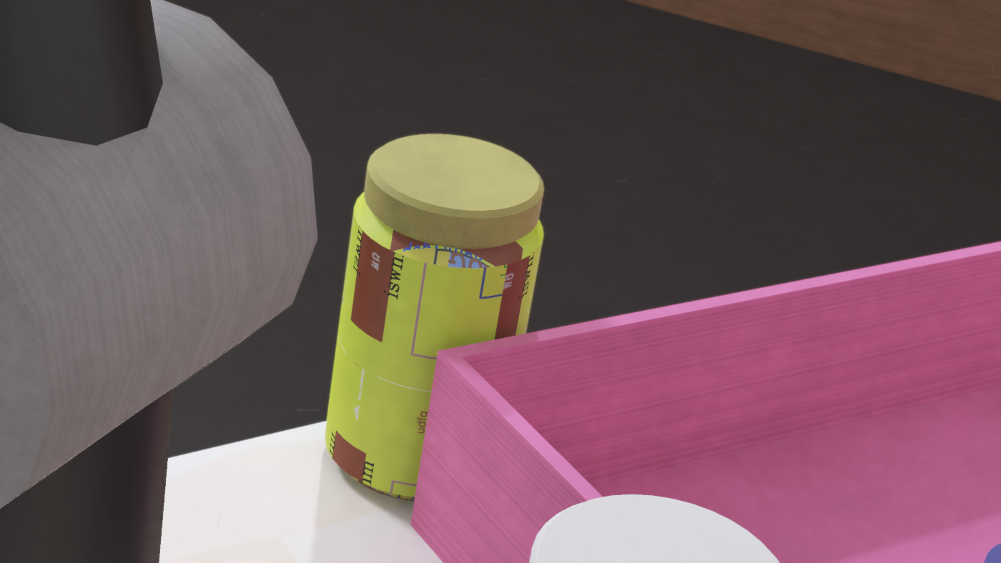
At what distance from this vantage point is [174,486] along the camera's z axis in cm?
74.7

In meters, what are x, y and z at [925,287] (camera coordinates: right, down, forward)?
(0.172, 0.002, 0.833)

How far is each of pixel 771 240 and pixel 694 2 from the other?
2.509ft

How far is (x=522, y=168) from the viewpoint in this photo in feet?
2.41

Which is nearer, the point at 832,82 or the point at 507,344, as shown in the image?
the point at 507,344

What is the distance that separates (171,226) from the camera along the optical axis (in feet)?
1.56

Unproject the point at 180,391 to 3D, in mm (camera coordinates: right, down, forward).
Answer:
(-340, 116, 2179)

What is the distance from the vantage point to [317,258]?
247.3 centimetres

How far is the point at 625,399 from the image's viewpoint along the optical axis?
2.519 feet

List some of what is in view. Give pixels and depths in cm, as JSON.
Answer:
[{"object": "jar", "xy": [425, 291], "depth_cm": 71.1}]

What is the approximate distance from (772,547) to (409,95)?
86.88 inches

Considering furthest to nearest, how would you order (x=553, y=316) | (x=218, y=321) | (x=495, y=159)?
1. (x=553, y=316)
2. (x=495, y=159)
3. (x=218, y=321)

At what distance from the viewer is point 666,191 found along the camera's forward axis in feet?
9.12

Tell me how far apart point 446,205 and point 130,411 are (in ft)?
0.77

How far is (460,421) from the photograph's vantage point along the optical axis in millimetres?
706

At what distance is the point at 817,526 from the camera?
2.561ft

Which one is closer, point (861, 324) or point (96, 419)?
point (96, 419)

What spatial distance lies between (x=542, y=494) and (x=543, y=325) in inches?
68.80
